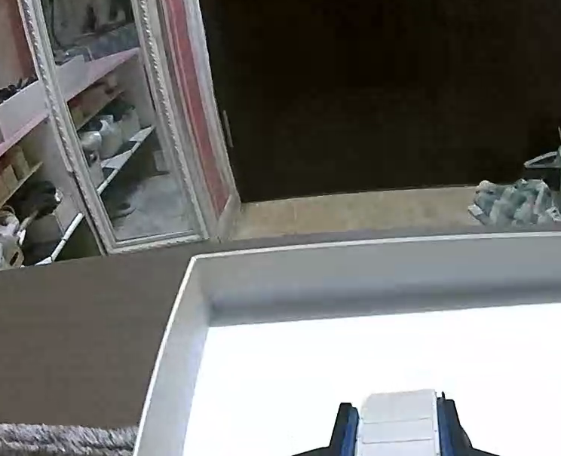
How far back from the lens is the spot at (x=17, y=273) (centimetres)? Roughly is fine.
Answer:
33 cm.
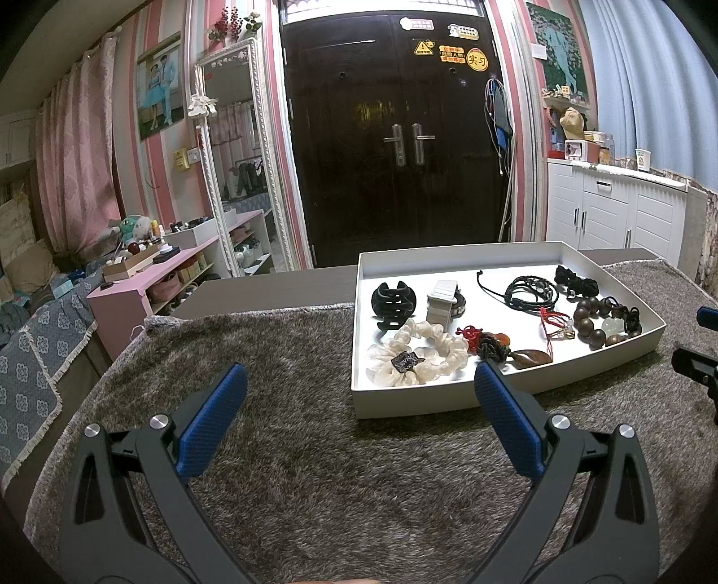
How far back from the lens is the spot at (x=451, y=158) (centimetres)? Roughly is fine.
Answer:
159 cm.
